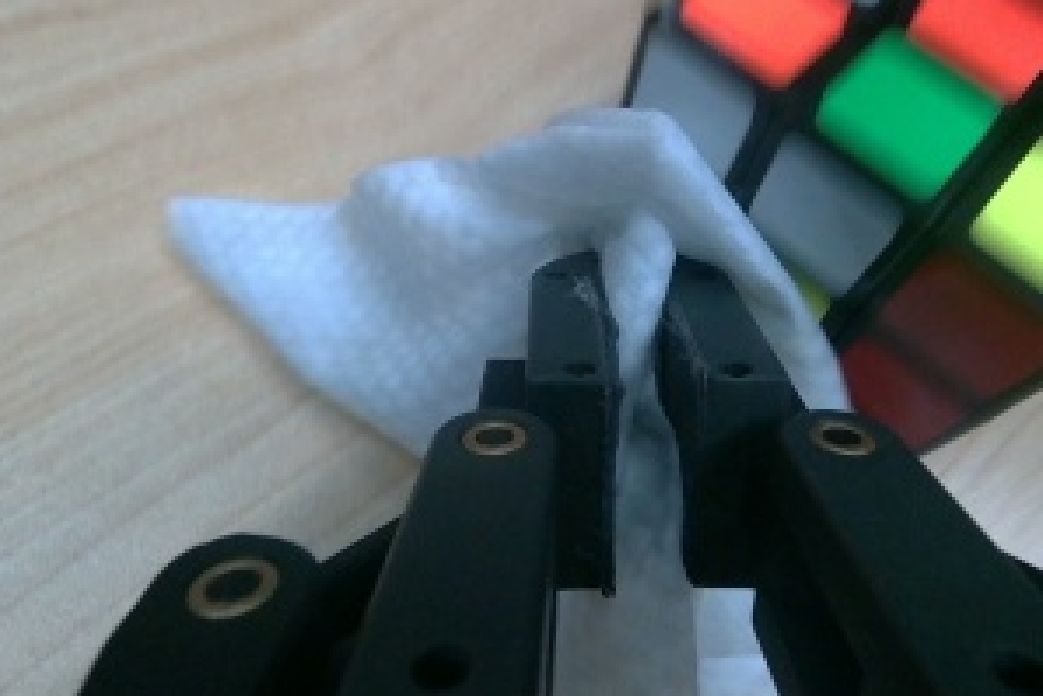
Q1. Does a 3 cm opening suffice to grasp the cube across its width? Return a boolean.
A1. True

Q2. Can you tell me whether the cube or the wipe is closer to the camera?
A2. The cube

